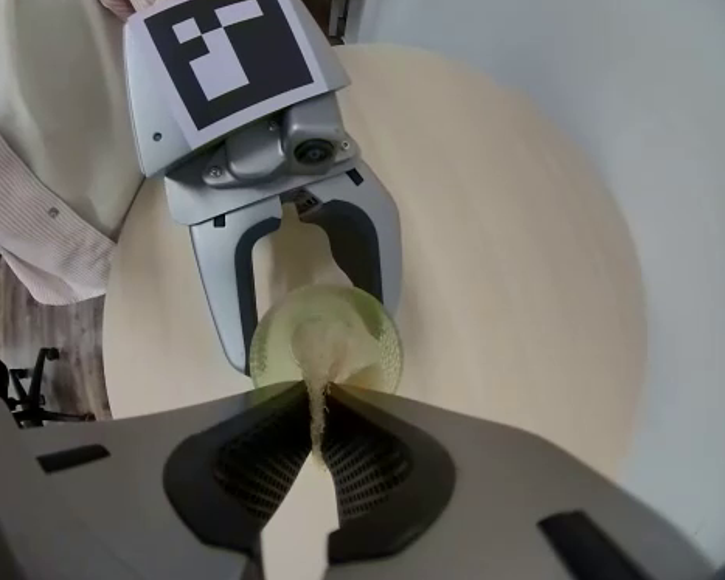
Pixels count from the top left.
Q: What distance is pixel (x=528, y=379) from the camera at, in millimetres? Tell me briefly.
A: I'd estimate 258 millimetres.
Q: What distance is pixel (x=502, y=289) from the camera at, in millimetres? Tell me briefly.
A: I'd estimate 262 millimetres.
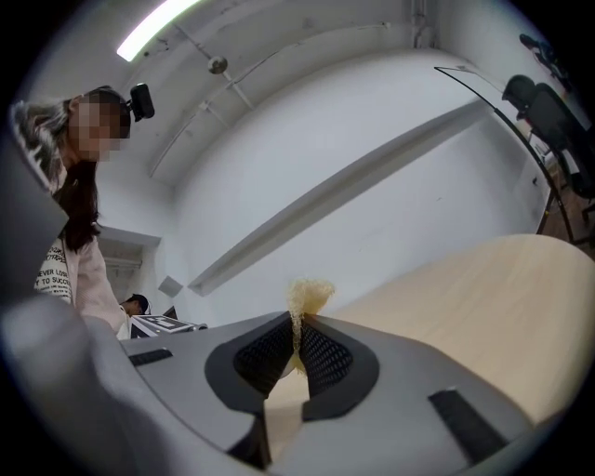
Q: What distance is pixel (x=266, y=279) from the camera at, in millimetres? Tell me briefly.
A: I'd estimate 1032 millimetres.
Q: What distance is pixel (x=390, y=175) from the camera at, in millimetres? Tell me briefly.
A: I'd estimate 828 millimetres.
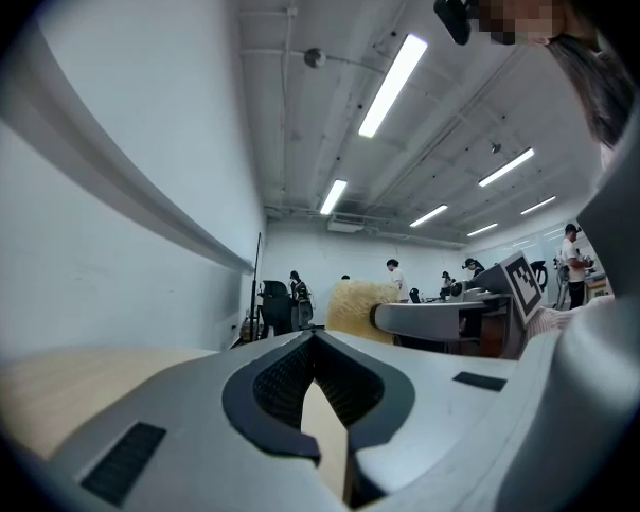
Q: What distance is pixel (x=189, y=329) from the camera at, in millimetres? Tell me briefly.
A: I'd estimate 1014 millimetres.
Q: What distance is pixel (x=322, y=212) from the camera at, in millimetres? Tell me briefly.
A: I'd estimate 3504 millimetres.
